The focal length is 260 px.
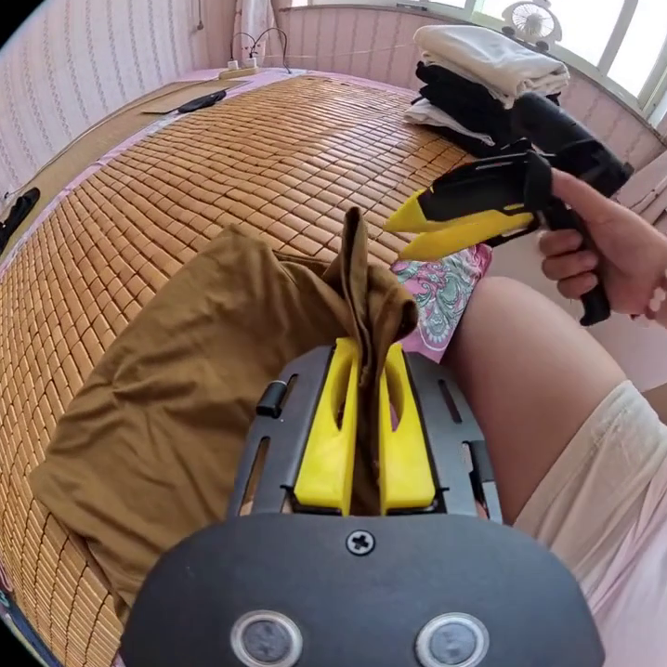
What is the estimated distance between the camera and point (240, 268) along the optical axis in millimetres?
330

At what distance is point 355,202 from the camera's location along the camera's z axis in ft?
1.372

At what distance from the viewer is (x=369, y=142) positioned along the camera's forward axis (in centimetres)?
52.6

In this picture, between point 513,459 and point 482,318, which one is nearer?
point 513,459

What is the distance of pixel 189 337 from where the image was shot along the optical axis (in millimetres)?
299

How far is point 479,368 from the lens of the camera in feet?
1.015

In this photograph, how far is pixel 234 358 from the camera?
0.289 meters

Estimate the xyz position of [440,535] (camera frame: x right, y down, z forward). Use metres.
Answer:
(0.022, 0.044, 0.043)

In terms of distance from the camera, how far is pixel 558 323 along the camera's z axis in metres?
0.261

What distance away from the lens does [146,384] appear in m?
0.268

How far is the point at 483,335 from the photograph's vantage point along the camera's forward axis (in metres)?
0.323

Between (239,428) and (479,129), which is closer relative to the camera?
(239,428)

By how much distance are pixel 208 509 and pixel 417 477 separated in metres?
0.265

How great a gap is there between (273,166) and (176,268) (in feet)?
0.944

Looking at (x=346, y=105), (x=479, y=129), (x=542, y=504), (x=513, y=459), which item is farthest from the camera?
(x=346, y=105)

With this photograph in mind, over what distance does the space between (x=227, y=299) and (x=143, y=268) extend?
0.661ft

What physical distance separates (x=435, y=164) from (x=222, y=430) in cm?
63.4

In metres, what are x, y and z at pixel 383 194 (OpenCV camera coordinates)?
(0.084, -0.251, 0.428)

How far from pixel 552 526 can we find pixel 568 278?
0.747 ft

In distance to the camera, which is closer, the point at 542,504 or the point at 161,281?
the point at 542,504

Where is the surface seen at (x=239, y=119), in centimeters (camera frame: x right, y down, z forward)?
(-30.9, -63.9, 61.3)

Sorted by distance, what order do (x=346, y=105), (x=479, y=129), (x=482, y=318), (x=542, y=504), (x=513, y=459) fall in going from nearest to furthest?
(x=542, y=504) < (x=513, y=459) < (x=482, y=318) < (x=479, y=129) < (x=346, y=105)
